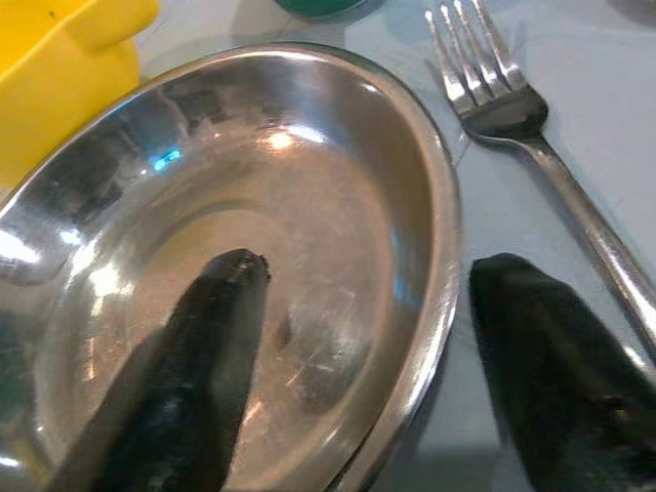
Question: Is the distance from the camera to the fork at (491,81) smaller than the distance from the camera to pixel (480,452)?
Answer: No

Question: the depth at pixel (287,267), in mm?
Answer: 132

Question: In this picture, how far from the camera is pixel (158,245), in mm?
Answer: 159

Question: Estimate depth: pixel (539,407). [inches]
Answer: 3

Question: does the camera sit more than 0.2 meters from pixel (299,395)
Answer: No

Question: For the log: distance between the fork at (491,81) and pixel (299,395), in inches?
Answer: 4

